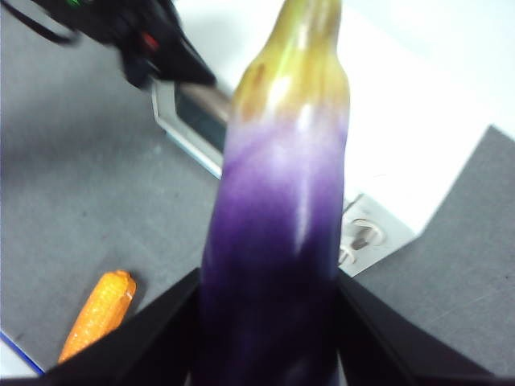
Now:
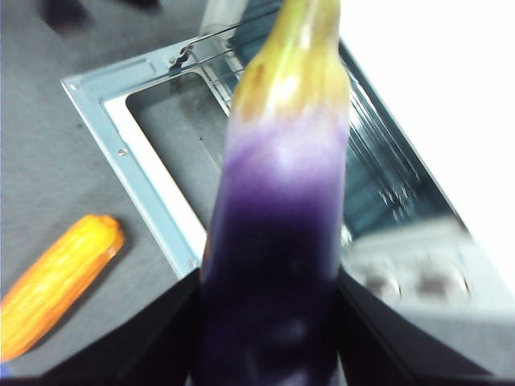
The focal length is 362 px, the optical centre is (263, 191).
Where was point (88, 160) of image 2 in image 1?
[97, 236]
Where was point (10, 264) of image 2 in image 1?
[60, 327]
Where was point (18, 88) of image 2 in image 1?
[34, 201]
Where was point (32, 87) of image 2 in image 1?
[44, 198]
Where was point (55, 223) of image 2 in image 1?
[85, 288]
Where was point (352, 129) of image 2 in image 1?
hidden
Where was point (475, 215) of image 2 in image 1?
[359, 180]
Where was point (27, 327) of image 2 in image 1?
hidden
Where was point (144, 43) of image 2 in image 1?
[116, 139]
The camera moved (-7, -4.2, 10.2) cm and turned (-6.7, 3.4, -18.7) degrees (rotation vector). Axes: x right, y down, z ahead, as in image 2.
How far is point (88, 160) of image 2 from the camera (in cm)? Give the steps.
In image 1: (97, 236)
Lens distortion: small
With the camera's turn undone = (97, 236) rotated by (6.7, -3.4, 18.7) degrees = (71, 134)
Parallax in y = 134 - 160 = -26 px
Pixels from centre = 134 - 191 = -57 px
Depth = (focal length · move down - pixels from centre · move ahead) / parallax = (362 · (-4.2) - (-57) · 10.2) / (-26) = (-1520.4 - (-581.4)) / (-26) = -939 / (-26) = 36.1 cm
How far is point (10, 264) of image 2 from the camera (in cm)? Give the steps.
In image 1: (60, 327)
Lens distortion: small
With the camera's turn undone = (60, 327) rotated by (6.7, -3.4, 18.7) degrees = (10, 210)
Parallax in y = 210 - 264 = -54 px
Pixels from centre = 210 - 191 = 19 px
Depth = (focal length · move down - pixels from centre · move ahead) / parallax = (362 · (-4.2) - 19 · 10.2) / (-54) = (-1520.4 - 193.8) / (-54) = -1714.2 / (-54) = 31.7 cm
